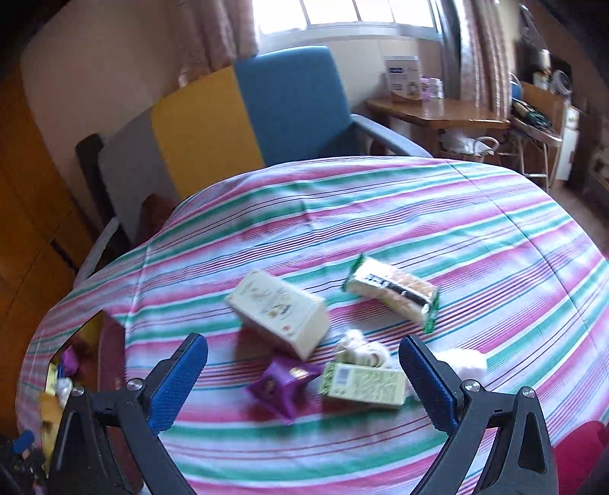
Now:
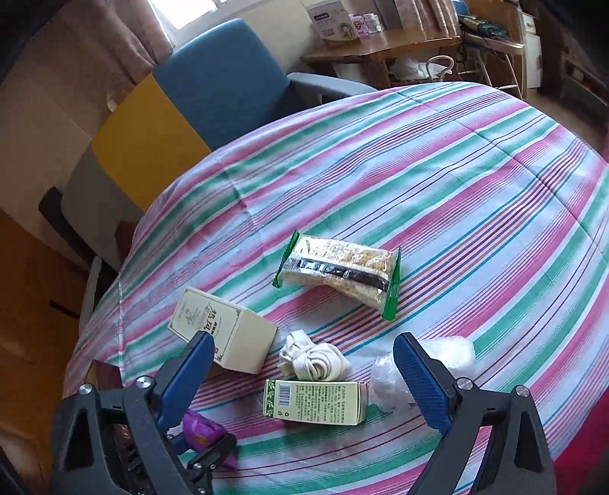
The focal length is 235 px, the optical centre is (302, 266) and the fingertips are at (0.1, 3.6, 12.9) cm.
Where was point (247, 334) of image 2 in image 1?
[316, 322]
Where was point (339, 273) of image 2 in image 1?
[398, 291]
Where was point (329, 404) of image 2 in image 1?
[382, 386]
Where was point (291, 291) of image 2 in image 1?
[348, 299]
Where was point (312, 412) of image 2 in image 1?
[367, 391]
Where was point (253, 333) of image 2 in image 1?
[318, 323]
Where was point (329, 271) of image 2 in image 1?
[391, 287]
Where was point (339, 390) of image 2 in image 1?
[391, 376]
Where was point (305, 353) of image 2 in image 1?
[363, 345]
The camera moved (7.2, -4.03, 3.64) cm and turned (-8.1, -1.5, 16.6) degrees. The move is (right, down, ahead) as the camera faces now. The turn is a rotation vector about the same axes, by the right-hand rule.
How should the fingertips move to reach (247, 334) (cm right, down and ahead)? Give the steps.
Match in image 1: (316, 322)
Lens distortion: small
With the camera's turn undone = (316, 322) rotated by (8.1, 1.5, -16.6) degrees = (332, 281)
Disparity in x = 332 − 247 = 85 px
Pixels from centre = 332 − 302 = 30 px
Depth = (focal length × move right − pixels from centre × move ahead) / disparity = (235 × 7.2 − 30 × 3.64) / 85 = (1692 − 109.2) / 85 = 1582.8 / 85 = 18.6 cm
Right of the camera ≈ -4.6 cm
Down from the camera ≈ 5.7 cm
Offset = (right, down, depth) − fingertips = (-4.6, 5.7, 18.6) − (0.1, 3.6, 12.9) = (-4.7, 2.1, 5.7) cm
If I closed now, would that point be between the fingertips? no
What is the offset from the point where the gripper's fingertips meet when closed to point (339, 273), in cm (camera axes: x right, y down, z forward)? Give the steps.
Match in image 1: (398, 291)
Lens distortion: too large to triangulate
Depth by eye ≈ 18.2 cm
Right of the camera = (x − centre x) × depth / focal length = (339 − 302) × 18.2 / 235 = 2.9 cm
Down from the camera = (y − centre y) × depth / focal length = (273 − 266) × 18.2 / 235 = 0.5 cm
Offset = (right, down, depth) − fingertips = (2.9, 0.5, 18.2) − (0.1, 3.6, 12.9) = (2.8, -3.1, 5.3) cm
If I closed now, would that point be between the fingertips? no
